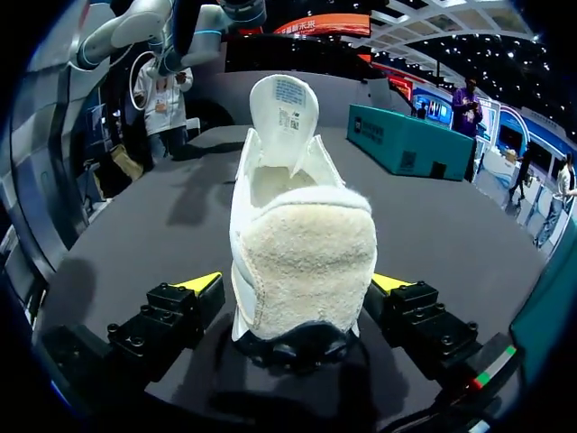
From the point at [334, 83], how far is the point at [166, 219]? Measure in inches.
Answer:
~104.1 inches.
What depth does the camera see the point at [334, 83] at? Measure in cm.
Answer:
~212.0 centimetres.
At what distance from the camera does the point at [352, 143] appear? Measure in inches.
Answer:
~24.4 inches.
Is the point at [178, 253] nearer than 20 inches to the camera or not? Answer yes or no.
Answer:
Yes.
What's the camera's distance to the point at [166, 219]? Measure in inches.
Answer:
~9.2 inches.
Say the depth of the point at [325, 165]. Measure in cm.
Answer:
~13.7 centimetres.
